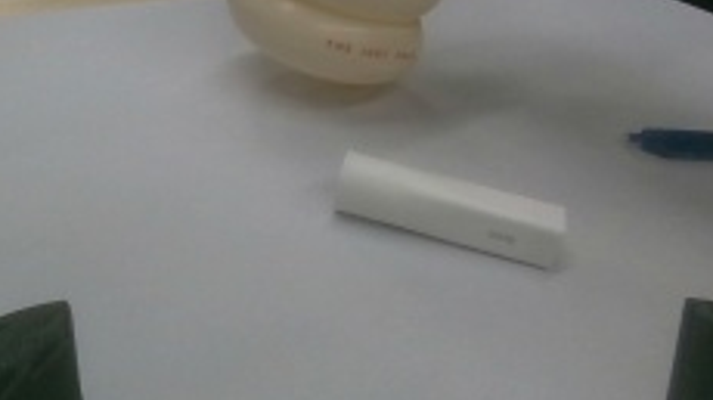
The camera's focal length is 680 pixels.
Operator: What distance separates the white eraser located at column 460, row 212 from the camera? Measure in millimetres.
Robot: 258
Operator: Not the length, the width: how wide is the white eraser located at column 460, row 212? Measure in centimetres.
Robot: 2.4
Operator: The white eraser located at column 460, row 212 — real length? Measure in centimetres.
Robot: 8.7
